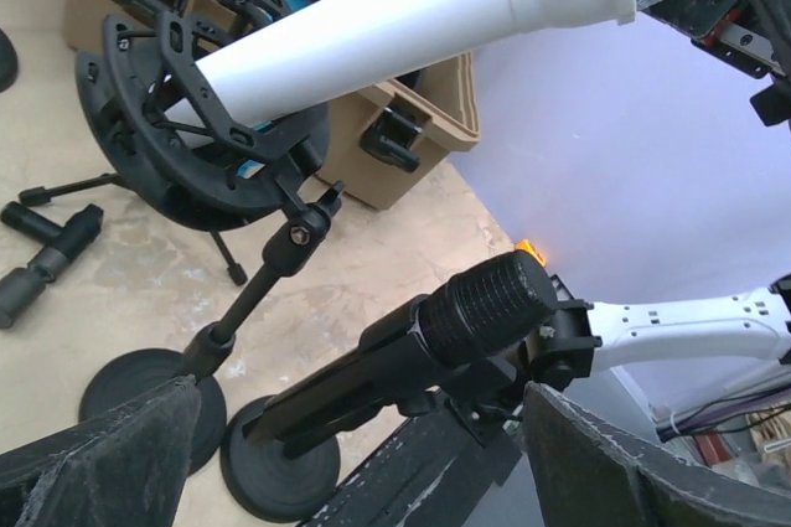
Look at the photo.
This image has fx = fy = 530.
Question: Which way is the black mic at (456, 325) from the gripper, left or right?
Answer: Right.

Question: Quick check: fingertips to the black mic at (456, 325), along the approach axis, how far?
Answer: 80 mm.

